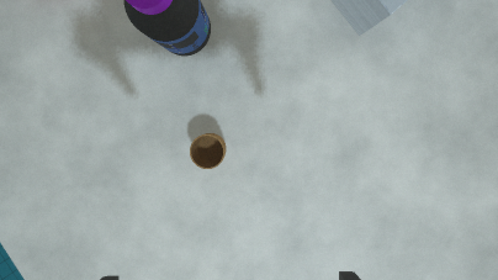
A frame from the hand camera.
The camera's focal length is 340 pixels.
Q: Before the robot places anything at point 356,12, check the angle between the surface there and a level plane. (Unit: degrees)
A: 90
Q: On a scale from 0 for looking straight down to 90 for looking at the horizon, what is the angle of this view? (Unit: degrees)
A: 5
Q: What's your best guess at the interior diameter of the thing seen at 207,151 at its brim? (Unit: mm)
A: 28
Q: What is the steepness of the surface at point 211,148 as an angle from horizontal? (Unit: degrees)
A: 0
